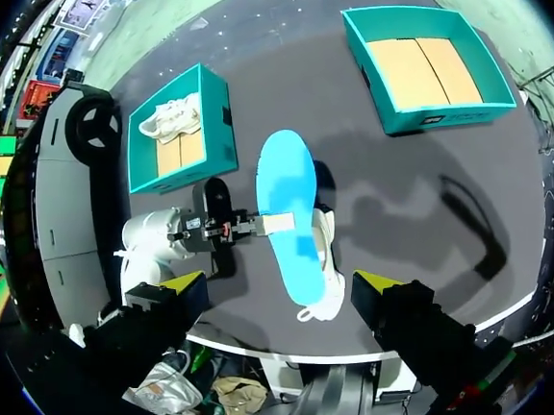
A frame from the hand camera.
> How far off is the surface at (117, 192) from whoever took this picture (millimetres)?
The camera is 2060 mm from the surface at (117, 192).
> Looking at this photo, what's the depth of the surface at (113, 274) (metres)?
Estimated at 1.822 m.
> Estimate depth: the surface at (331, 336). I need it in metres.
The camera is 0.492 m from the surface at (331, 336).
